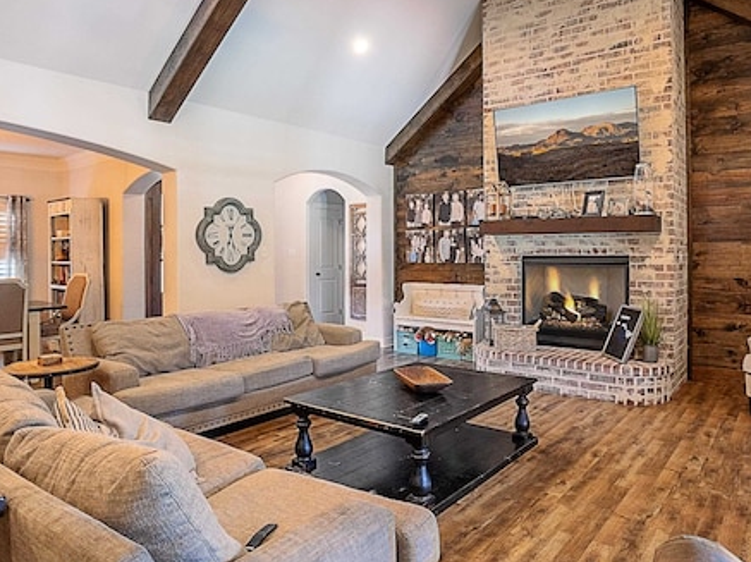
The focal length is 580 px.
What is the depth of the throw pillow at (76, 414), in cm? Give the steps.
Edges: (56, 387), (118, 437)
True size ≈ 28.8 cm
Size in pixels = sqrt((118 - 56)^2 + (437 - 387)^2) = 80 px
Depth = focal length * true size / size in pixels = 580 * 28.8 / 80 = 208.8 cm
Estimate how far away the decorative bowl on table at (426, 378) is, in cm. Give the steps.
Edges: (397, 379), (451, 379)
True size ≈ 32.3 cm
Size in pixels = 451 - 397 = 54 px
Depth = focal length * true size / size in pixels = 580 * 32.3 / 54 = 346.9 cm
